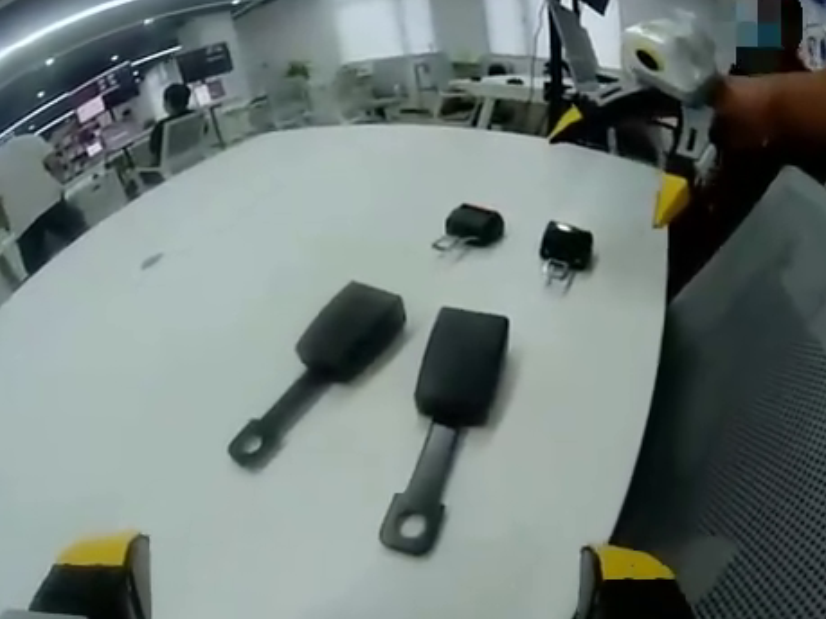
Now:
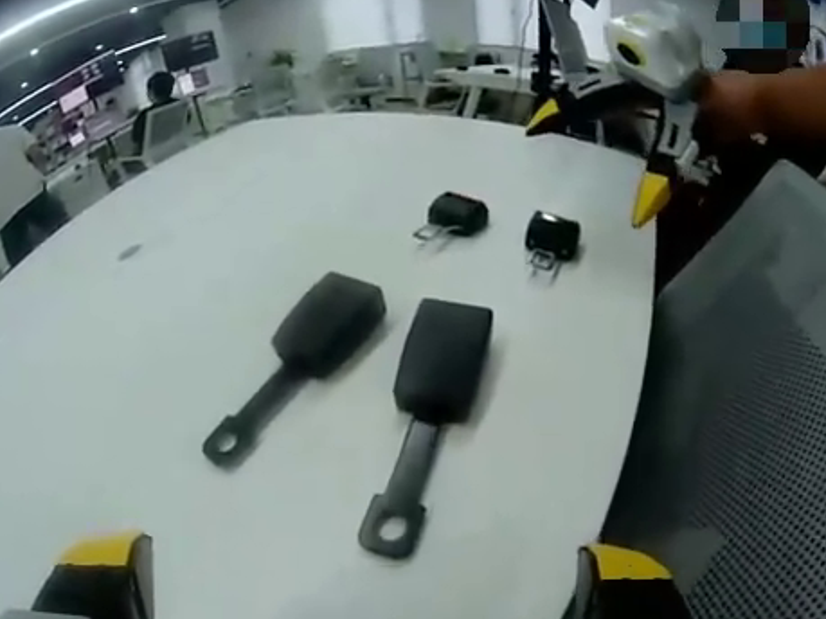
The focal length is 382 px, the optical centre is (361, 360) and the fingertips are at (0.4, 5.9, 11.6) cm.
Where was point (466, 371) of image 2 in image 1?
[484, 377]
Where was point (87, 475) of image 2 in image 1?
[106, 478]
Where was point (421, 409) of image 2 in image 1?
[441, 413]
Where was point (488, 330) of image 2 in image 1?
[505, 337]
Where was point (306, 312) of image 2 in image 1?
[329, 320]
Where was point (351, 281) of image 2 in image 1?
[372, 290]
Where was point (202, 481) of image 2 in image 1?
[225, 482]
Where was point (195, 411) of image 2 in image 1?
[219, 415]
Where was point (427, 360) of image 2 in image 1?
[446, 366]
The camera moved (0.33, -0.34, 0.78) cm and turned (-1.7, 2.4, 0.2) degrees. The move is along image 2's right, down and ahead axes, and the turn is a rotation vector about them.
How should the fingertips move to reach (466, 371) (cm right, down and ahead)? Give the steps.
Match in image 1: (484, 377)
Lens distortion: small
With the camera's turn undone = (484, 377) rotated by (1.7, -2.4, -0.2) degrees = (467, 365)
Parallax in y = 365 - 371 = -6 px, too small to triangulate
Depth by eye ≈ 20.9 cm
Right of the camera ≈ 5.9 cm
Down from the camera ≈ 0.6 cm
Offset = (right, down, depth) - fingertips = (5.9, 0.6, 20.9) - (0.4, 5.9, 11.6) = (5.5, -5.3, 9.3) cm
Between the fingers? no
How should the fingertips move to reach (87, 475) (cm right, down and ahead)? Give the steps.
Match in image 1: (106, 478)
Lens distortion: too large to triangulate
Depth by eye ≈ 20.3 cm
Right of the camera ≈ -18.7 cm
Down from the camera ≈ 7.9 cm
Offset = (right, down, depth) - fingertips = (-18.7, 7.9, 20.3) - (0.4, 5.9, 11.6) = (-19.1, 2.0, 8.7) cm
Between the fingers? no
